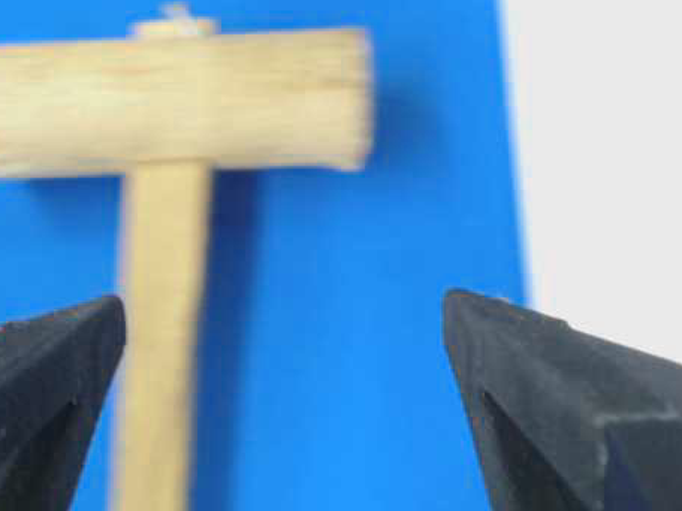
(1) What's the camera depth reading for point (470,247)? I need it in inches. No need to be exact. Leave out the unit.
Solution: 12
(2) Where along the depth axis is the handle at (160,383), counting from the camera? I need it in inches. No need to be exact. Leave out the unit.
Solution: 11
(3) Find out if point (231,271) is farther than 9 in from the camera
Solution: yes
